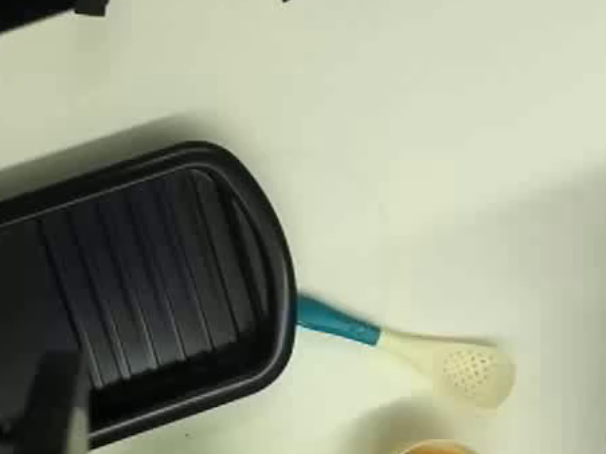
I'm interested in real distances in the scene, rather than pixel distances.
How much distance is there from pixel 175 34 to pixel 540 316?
29.3 centimetres

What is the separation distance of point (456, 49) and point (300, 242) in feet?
0.488

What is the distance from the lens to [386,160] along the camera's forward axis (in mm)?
614

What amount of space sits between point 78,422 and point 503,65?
0.528 metres

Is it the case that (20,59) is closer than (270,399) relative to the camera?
Yes

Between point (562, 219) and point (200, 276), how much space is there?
23.2cm

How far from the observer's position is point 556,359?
2.182 ft

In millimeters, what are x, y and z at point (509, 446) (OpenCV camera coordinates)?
(132, 144, 666)

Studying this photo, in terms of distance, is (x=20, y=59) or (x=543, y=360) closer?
(x=20, y=59)

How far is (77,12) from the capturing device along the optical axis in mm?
554

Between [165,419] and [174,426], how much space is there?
3.0 cm

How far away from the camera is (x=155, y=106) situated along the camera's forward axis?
0.574m

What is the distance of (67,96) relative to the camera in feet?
1.839

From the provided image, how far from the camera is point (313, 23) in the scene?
1.943 ft

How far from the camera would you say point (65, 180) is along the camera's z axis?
56.6 centimetres

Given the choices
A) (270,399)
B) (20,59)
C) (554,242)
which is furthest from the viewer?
(554,242)

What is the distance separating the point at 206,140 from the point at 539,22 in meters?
0.216

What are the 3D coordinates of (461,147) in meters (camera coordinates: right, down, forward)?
(0.094, -0.049, 0.626)

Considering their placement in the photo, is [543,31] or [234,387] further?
[543,31]

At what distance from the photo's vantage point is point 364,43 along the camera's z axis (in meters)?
0.602

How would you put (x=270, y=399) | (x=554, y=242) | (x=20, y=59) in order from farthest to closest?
(x=554, y=242) > (x=270, y=399) > (x=20, y=59)

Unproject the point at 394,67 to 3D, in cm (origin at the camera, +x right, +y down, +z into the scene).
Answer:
(5.3, -9.5, 60.8)

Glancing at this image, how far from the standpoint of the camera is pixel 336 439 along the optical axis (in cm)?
62.9
